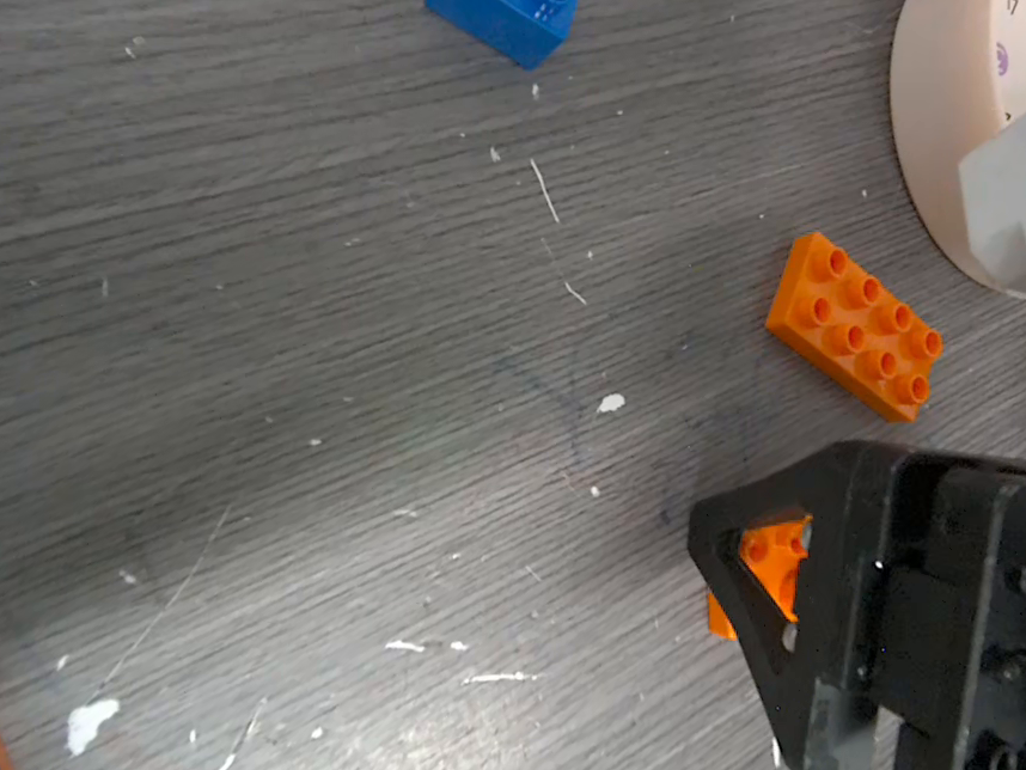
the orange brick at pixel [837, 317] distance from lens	25.0 cm
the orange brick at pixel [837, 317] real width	3.1 cm
